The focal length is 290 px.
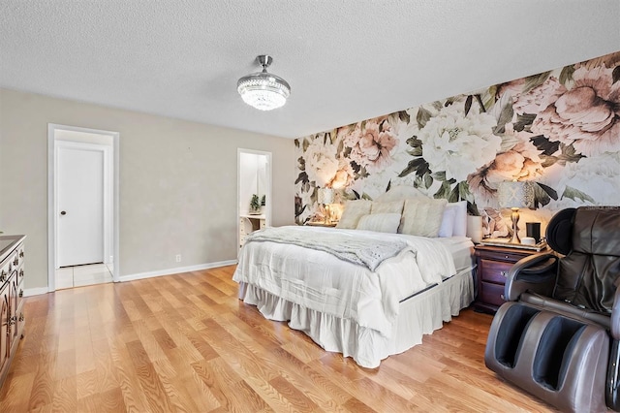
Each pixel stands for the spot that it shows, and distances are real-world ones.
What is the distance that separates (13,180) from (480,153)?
219 inches

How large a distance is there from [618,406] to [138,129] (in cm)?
545

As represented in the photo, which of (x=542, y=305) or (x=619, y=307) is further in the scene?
(x=542, y=305)

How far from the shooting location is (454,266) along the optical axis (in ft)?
9.46

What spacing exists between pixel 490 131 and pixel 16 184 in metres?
5.63

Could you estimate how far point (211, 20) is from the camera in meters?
2.07

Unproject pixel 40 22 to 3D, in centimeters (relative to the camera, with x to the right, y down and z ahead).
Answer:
(-193, -131, 208)

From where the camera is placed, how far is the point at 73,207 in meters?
5.24

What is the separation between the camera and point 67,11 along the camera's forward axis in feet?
6.41

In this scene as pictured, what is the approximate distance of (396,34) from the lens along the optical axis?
7.34 ft

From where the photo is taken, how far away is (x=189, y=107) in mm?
4004

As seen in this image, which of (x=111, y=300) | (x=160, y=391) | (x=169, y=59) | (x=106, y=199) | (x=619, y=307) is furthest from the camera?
(x=106, y=199)

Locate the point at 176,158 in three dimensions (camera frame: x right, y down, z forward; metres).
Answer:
(-2.11, -0.76, 4.61)

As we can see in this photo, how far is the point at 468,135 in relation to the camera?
3.57 meters

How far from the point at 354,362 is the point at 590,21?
3.00 meters

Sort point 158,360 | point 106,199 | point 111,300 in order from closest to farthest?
point 158,360 → point 111,300 → point 106,199

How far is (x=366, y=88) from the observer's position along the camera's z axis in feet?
11.0

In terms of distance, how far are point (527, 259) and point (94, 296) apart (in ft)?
14.8

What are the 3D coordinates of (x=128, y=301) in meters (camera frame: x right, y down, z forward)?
(-2.09, 1.08, 3.34)

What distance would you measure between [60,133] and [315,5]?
16.2 ft

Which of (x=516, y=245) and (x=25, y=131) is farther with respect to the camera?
(x=25, y=131)

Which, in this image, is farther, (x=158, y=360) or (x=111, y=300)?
(x=111, y=300)

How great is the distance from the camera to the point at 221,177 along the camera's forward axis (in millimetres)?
5066
